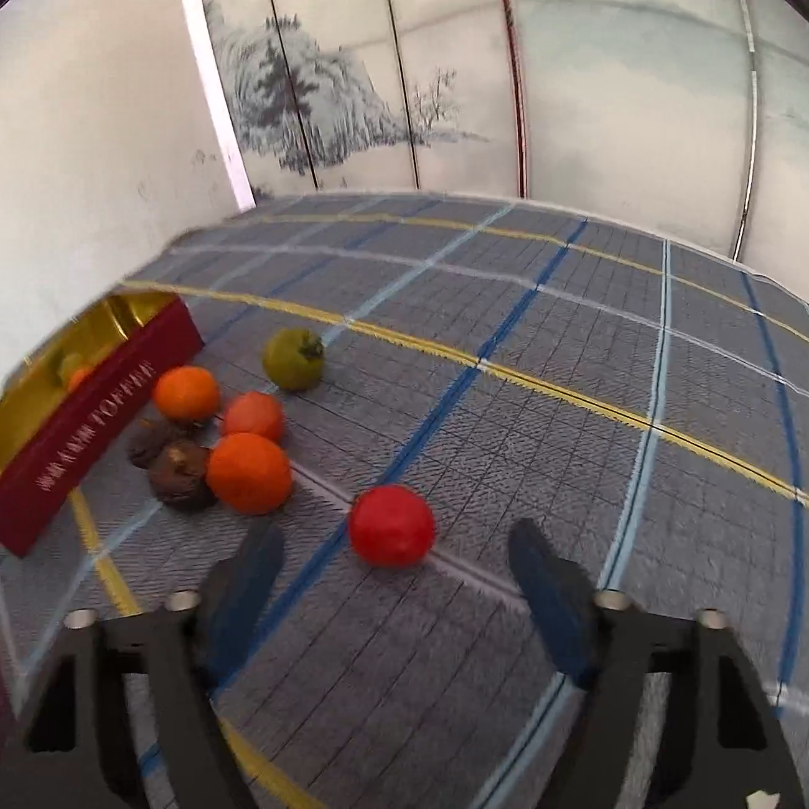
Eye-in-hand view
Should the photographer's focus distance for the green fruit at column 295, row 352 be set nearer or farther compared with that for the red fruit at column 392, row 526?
farther

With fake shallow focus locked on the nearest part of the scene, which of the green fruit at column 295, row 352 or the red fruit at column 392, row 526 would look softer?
the green fruit

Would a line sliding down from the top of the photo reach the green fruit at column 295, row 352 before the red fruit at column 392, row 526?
yes

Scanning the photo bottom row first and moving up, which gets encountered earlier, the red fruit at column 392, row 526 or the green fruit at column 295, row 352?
the red fruit

